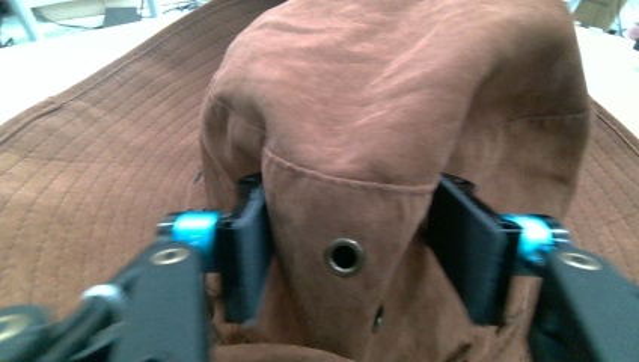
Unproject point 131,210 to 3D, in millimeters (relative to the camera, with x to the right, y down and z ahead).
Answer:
(-94, 15, 163)

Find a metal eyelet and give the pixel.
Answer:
[344,255]

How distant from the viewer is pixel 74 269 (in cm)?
13.2

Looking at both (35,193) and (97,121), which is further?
(97,121)

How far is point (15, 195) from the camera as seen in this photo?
139 millimetres

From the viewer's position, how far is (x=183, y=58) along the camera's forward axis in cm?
23.3

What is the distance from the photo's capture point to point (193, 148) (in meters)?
0.21

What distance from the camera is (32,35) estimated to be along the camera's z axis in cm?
138.1

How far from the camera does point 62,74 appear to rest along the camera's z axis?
28.3 centimetres

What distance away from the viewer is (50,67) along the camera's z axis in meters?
0.29

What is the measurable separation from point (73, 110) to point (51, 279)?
10.5cm

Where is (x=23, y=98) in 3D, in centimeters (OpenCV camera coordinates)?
(-23.0, -6.4, 25.2)

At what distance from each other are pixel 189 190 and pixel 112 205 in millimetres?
37

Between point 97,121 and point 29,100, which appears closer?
point 97,121

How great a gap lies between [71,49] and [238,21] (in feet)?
0.66

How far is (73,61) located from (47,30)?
89.15 inches

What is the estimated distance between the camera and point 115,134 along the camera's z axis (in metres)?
0.19

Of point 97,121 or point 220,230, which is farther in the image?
point 97,121
